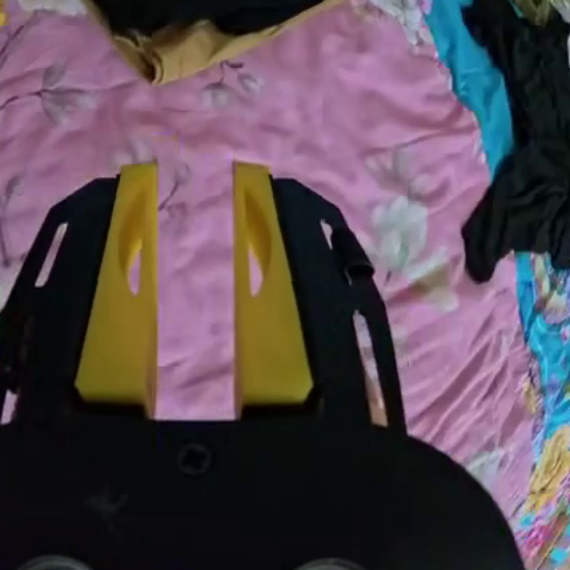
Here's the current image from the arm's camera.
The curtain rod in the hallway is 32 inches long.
How far does the spot @ column 195, row 47 sit from the bed @ column 302, row 139? 16.4 cm
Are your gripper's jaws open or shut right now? Open
depth from camera for the point at column 31, row 41 26.7 cm
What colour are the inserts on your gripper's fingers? Yellow
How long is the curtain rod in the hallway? The curtain rod in the hallway is 32 inches long.
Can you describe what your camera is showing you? My black gripper with yellow fingers is above a pink floral fabric, with dark cloth items at the top and right and a bright blue fabric along the right side.
